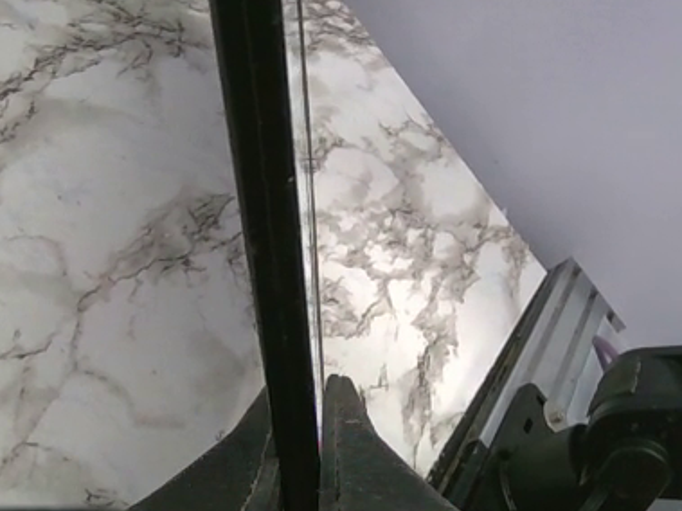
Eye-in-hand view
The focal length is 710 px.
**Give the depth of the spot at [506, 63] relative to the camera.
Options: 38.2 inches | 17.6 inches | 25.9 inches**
25.9 inches

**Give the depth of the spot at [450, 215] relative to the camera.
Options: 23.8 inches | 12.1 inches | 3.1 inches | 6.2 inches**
23.8 inches

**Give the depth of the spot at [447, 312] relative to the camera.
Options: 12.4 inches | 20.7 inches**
20.7 inches

